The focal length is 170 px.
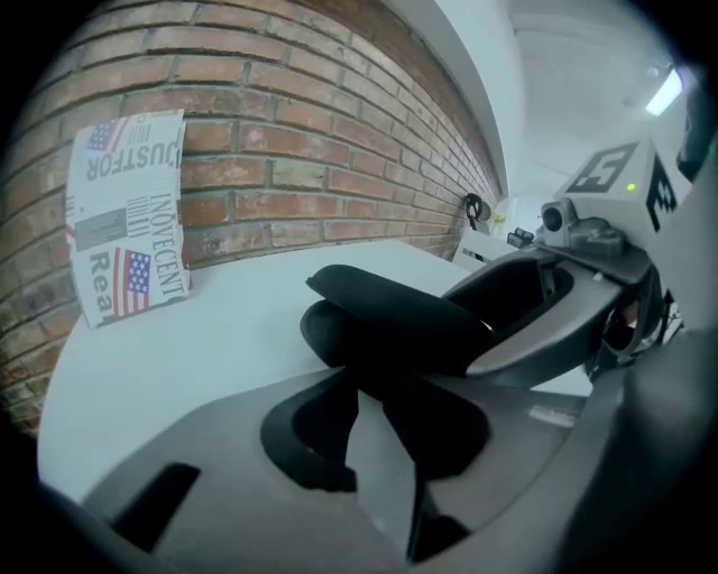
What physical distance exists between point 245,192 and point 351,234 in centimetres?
27.6

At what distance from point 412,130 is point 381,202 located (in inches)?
10.26

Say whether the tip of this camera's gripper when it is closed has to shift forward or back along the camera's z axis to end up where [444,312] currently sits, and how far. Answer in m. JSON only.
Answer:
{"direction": "back", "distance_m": 0.026}

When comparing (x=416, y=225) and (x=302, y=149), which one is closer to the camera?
(x=302, y=149)

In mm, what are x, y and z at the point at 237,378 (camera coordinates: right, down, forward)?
(-105, 78, 111)

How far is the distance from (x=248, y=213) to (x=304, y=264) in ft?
0.457

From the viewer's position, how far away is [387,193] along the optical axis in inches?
18.50

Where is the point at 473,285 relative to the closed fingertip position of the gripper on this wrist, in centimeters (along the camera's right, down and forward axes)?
(8.6, -5.3, 2.1)

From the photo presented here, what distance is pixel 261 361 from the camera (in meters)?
0.131

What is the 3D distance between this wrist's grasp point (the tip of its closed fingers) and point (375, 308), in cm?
3.7

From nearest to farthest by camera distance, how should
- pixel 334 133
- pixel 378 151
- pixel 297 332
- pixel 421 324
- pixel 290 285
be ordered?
1. pixel 421 324
2. pixel 297 332
3. pixel 290 285
4. pixel 334 133
5. pixel 378 151

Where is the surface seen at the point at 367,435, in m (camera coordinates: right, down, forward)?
(0.003, 0.108, 0.097)

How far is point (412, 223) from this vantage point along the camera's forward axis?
0.636 metres

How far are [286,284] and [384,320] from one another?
190 millimetres

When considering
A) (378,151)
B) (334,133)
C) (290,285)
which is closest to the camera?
(290,285)

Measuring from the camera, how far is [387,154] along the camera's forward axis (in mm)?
397

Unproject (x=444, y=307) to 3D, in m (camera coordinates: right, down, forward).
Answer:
(0.044, 0.013, 0.086)

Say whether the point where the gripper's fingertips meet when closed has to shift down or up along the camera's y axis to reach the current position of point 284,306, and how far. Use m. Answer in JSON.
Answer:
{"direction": "up", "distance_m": 0.025}

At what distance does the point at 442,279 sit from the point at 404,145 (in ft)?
1.364

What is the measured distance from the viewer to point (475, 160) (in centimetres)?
82.0

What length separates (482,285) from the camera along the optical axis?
127mm

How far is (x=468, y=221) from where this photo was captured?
118.8 cm

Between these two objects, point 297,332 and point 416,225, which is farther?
point 416,225

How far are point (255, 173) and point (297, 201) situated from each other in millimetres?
98

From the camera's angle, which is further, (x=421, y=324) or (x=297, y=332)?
(x=297, y=332)

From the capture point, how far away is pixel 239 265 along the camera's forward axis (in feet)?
0.858

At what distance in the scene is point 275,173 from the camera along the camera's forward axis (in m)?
0.253
